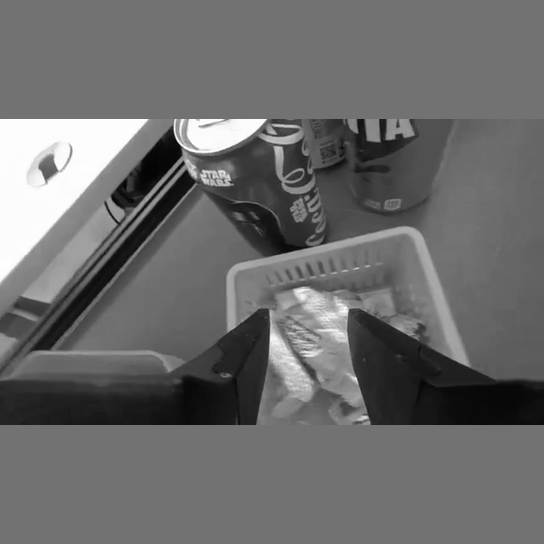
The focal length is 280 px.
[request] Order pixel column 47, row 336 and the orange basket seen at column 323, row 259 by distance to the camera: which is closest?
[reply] The orange basket seen at column 323, row 259
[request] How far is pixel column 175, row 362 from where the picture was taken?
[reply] Approximately 159 millimetres
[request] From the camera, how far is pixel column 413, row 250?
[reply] Approximately 148 millimetres
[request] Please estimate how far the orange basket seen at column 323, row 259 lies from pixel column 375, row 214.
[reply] Approximately 85 millimetres
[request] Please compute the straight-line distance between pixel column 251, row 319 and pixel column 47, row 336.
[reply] Approximately 279 millimetres
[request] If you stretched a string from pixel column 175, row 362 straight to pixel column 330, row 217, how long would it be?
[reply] Approximately 161 millimetres
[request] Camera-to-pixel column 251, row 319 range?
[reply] Approximately 94 millimetres
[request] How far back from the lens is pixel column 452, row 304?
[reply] Approximately 181 millimetres
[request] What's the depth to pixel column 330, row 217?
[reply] Approximately 232 millimetres
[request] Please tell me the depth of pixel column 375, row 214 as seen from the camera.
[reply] Approximately 220 millimetres
